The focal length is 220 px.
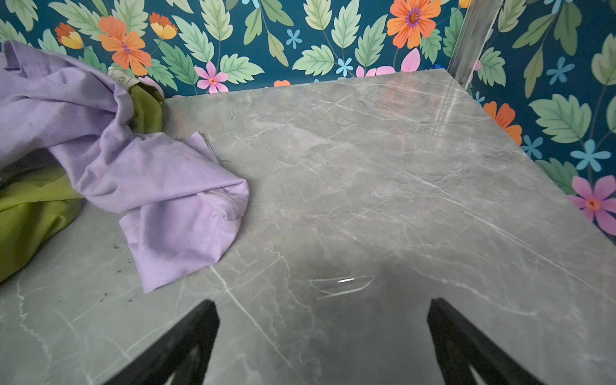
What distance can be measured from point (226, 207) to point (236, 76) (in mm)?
305

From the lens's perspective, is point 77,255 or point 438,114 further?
point 438,114

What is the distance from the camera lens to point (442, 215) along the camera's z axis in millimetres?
206

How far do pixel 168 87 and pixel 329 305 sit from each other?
47.5 cm

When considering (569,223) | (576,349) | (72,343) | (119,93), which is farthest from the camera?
(119,93)

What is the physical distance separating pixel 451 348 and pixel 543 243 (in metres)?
0.178

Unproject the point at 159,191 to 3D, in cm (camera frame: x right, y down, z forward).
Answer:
(-15.6, 0.5, 20.6)

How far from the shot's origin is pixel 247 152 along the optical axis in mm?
284

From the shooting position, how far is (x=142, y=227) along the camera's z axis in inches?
7.61

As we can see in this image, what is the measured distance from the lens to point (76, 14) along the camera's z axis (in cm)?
33.7

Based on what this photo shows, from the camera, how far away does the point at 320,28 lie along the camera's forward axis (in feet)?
1.209

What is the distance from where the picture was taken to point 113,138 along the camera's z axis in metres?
0.211

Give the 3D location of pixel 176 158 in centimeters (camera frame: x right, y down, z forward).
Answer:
(-15.1, -2.7, 22.4)

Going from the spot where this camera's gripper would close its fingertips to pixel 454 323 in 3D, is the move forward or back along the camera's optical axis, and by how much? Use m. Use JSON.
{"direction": "back", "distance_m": 0.020}

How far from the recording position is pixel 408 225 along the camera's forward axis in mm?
202

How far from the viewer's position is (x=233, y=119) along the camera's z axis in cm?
33.5

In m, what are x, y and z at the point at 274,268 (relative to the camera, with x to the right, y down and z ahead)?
(-0.041, 0.067, 0.186)

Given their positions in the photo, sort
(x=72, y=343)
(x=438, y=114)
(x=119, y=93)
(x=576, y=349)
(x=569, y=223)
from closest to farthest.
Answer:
(x=576, y=349) → (x=72, y=343) → (x=569, y=223) → (x=119, y=93) → (x=438, y=114)

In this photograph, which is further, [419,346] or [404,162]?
[404,162]

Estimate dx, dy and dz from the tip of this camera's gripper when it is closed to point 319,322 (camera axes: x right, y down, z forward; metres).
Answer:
(-0.001, 0.044, 0.064)

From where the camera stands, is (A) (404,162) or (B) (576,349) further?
(A) (404,162)

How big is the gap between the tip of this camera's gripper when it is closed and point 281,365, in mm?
84

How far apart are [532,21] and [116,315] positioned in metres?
0.554

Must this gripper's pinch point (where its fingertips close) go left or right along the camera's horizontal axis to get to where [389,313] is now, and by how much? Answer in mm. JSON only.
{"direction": "right", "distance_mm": 50}

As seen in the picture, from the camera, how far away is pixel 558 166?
275mm

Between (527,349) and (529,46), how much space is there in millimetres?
355

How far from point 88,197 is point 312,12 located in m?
0.376
